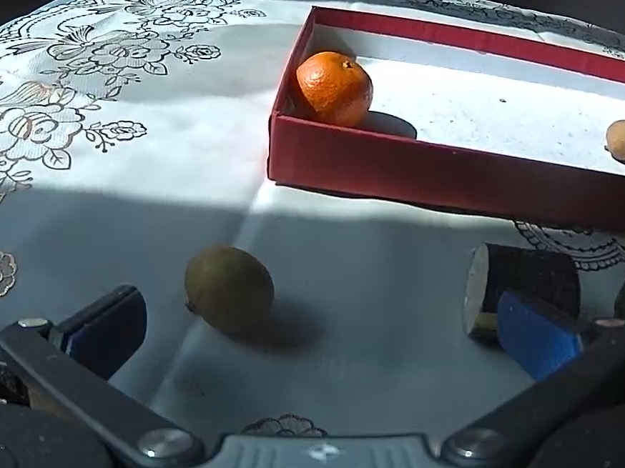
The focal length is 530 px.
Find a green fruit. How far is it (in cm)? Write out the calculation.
Location: (229, 289)
Endpoints: (185, 289), (274, 289)
Apparent size = 274 - 185 = 89 px
Physical size ≈ 2.8 cm
Depth = focal length × physical size / apparent size = 530 × 2.8 / 89 = 16.7 cm
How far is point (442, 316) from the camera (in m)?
0.185
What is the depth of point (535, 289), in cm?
15.9
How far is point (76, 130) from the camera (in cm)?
26.0
